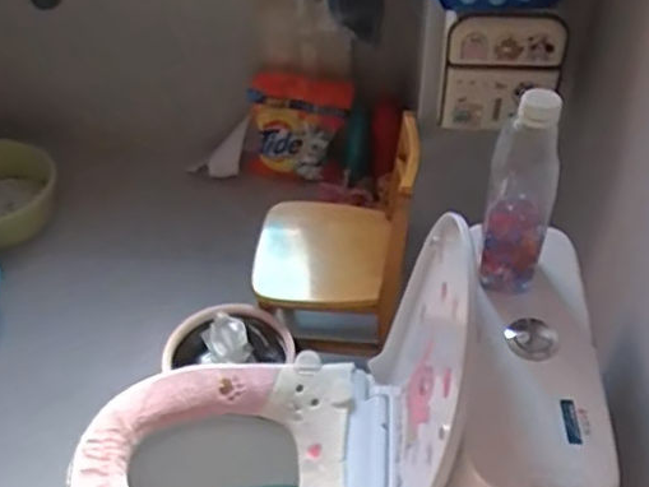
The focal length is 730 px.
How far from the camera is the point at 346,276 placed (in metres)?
1.794

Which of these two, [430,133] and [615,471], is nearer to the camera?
[615,471]

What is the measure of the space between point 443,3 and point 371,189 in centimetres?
97.1

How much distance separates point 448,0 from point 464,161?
0.435m

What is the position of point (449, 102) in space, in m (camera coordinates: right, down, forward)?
(0.212, -0.239, 1.231)

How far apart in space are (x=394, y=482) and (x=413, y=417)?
0.490 feet

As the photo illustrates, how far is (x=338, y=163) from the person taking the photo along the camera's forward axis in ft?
7.626

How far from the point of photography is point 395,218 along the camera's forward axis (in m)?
1.379

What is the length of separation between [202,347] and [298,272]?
13.63 inches

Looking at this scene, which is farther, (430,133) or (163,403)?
(430,133)

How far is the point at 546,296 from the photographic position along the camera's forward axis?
88.4 centimetres

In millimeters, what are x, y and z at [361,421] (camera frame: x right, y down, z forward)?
(59, 282, 1153)

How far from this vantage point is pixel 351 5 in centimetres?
175.8

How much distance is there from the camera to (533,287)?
897 mm

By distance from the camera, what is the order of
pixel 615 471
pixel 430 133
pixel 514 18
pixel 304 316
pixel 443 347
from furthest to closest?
1. pixel 304 316
2. pixel 430 133
3. pixel 514 18
4. pixel 443 347
5. pixel 615 471

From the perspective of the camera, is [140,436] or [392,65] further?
[392,65]

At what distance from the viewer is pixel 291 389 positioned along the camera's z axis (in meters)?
1.234

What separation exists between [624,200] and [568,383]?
0.365 metres

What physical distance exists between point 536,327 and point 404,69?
1.253 metres

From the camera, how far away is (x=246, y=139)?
7.638 ft

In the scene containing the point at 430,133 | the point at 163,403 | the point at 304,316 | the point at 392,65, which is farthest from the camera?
the point at 392,65

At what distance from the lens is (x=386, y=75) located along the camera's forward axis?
2030mm

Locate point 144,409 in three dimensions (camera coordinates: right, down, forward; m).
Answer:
(-0.302, 0.279, 1.220)
